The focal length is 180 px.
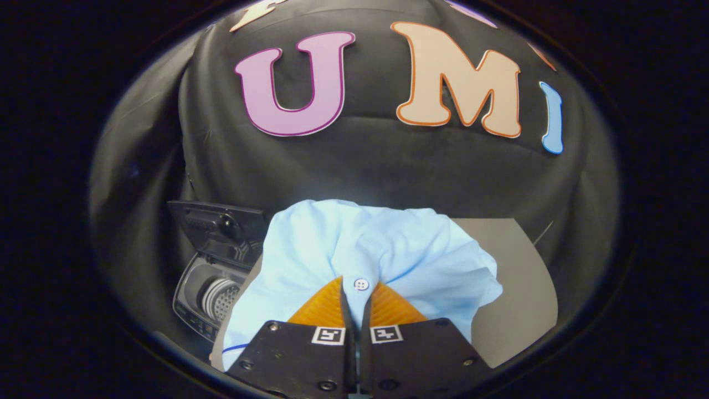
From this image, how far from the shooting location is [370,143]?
0.363m

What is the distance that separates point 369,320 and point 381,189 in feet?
1.241

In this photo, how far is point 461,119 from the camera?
276 mm

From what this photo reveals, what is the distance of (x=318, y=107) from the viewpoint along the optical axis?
1.062 ft

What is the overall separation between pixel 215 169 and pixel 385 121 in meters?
0.536

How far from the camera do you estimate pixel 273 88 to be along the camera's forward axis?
0.973 ft

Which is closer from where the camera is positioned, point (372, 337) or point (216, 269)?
point (372, 337)

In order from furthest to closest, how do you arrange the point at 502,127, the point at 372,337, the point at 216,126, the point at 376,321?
the point at 216,126
the point at 502,127
the point at 376,321
the point at 372,337

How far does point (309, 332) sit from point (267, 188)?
51.1cm

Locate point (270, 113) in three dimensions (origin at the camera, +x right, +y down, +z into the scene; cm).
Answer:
(-21.4, -25.9, 34.7)

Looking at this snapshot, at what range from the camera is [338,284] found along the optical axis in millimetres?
125

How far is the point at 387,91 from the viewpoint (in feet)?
0.904

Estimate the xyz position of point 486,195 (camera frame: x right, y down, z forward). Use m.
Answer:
(0.330, -0.033, 0.389)

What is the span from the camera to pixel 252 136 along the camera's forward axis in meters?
0.396

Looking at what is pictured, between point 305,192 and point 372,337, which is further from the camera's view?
point 305,192

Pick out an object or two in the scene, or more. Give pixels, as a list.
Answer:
- small dark top-loading washing machine (207, 293)
- small white button (360, 285)
- light blue cotton shirt (382, 255)

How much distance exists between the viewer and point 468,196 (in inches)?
15.79

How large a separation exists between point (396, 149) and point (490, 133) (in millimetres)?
221
